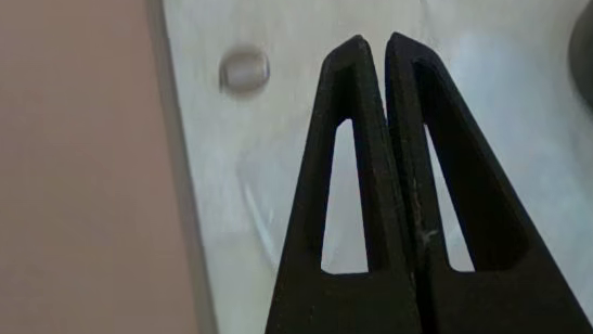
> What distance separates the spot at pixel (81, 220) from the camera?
0.492 metres
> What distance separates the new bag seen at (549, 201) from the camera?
0.641 metres
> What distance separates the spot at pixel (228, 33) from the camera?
0.843 metres
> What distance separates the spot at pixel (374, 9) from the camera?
0.830 metres
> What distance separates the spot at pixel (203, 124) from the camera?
0.830 metres
